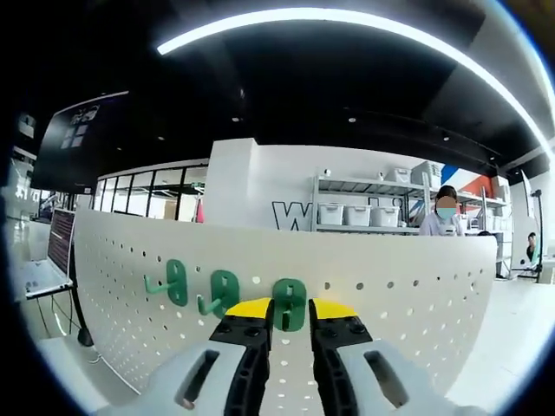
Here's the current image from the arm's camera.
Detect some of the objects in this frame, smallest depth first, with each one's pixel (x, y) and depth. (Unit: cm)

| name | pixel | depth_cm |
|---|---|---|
| white storage bin | [381, 217] | 199.2 |
| grey metal shelf | [341, 229] | 201.7 |
| white storage bin | [355, 215] | 202.1 |
| white storage bin | [329, 213] | 202.2 |
| white storage bin | [432, 169] | 205.9 |
| white storage bin | [400, 175] | 213.7 |
| grey metal shelf | [326, 185] | 235.8 |

